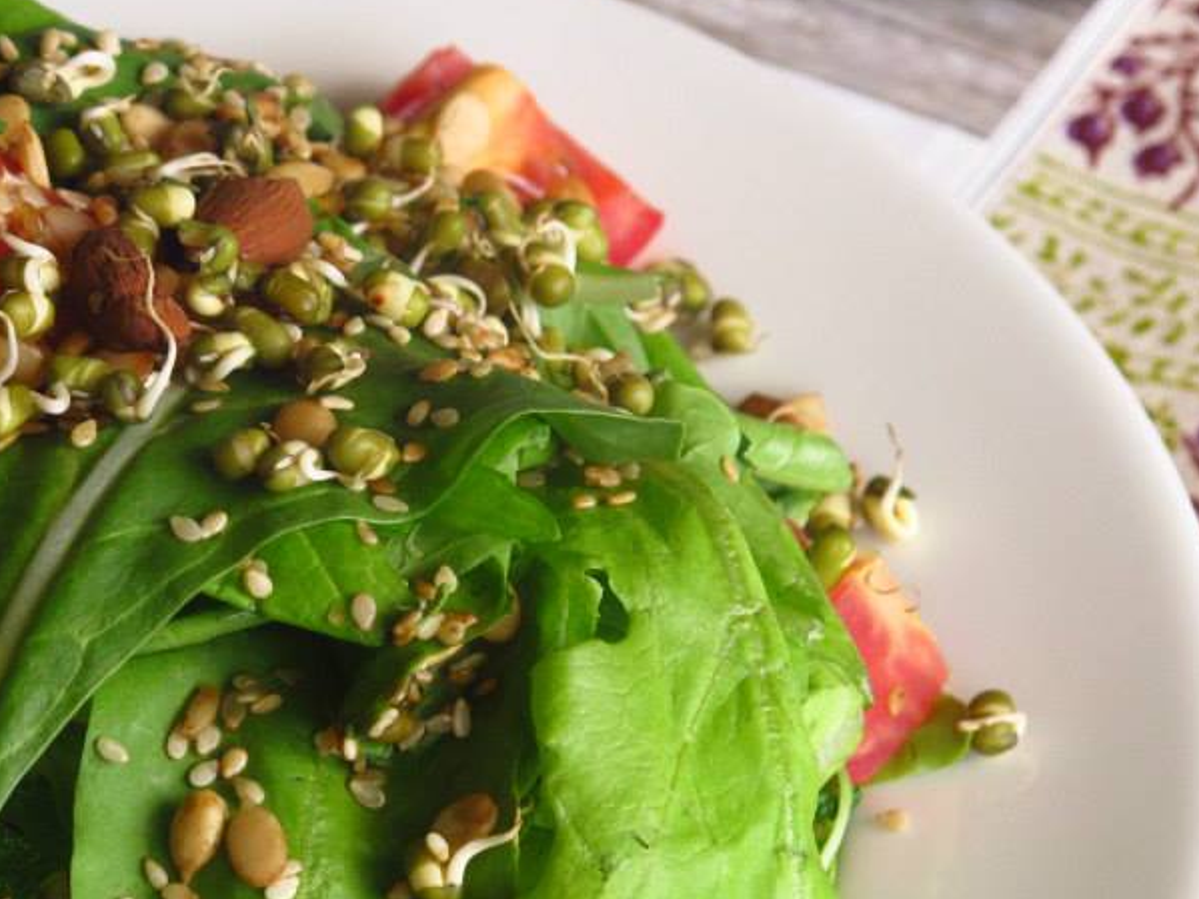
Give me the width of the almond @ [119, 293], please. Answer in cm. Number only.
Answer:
1.3
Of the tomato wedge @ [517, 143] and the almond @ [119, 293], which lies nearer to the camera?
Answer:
almond
